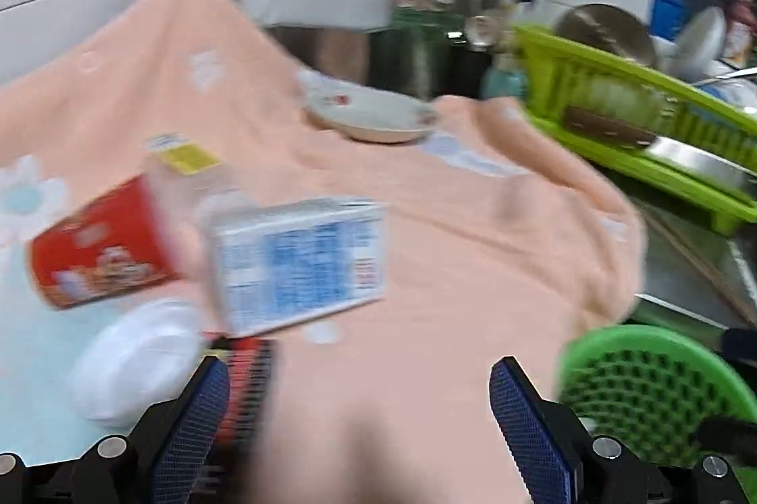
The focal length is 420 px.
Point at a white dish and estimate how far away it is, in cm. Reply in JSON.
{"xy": [365, 115], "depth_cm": 56.5}
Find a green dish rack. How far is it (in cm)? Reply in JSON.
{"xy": [568, 75], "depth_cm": 42.8}
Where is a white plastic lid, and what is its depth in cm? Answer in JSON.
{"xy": [140, 361], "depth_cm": 21.4}
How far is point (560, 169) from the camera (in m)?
0.443
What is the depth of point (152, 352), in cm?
21.6
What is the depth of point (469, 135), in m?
0.544
